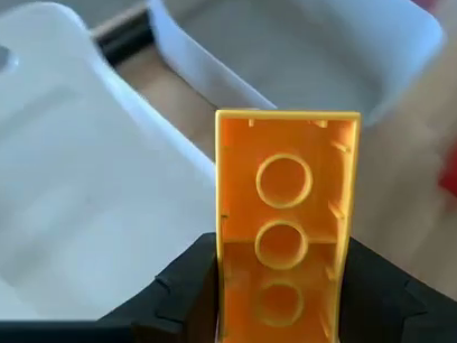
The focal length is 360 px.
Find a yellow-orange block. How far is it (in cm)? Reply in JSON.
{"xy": [286, 220], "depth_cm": 8.4}
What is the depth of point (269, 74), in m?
0.320
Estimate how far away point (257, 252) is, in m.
0.085
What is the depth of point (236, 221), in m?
0.086
